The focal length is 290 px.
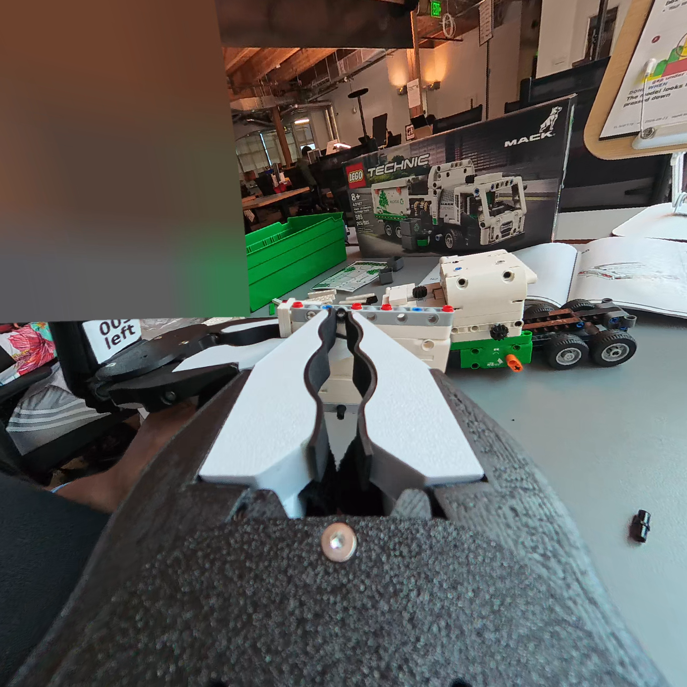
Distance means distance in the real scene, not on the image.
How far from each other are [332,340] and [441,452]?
2.74 inches

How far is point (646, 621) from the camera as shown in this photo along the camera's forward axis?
125 millimetres

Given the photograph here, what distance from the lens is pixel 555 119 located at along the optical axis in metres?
0.360

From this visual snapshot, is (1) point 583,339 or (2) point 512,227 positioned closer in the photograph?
(1) point 583,339

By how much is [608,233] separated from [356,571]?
613mm

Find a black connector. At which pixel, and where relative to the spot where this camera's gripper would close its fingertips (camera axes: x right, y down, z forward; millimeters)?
(640, 525), offset (155, 109, -3)

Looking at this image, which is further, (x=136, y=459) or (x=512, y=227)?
(x=512, y=227)

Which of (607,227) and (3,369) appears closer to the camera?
(3,369)

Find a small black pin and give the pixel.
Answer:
(340, 314)

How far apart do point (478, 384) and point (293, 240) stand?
434 mm

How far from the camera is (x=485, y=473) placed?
64 mm

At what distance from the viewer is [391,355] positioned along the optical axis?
0.331 ft

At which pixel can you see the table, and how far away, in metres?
(557, 427), 0.209 metres

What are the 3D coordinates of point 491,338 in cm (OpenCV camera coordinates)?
(12.5, -0.4, 24.3)

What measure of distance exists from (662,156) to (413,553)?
60.91 inches

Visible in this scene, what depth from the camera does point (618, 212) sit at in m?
0.508

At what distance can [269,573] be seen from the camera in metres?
0.046

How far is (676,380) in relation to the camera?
0.709 ft

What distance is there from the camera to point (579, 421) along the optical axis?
20.9 centimetres

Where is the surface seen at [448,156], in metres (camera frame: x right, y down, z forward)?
(0.163, -0.291, 0.448)
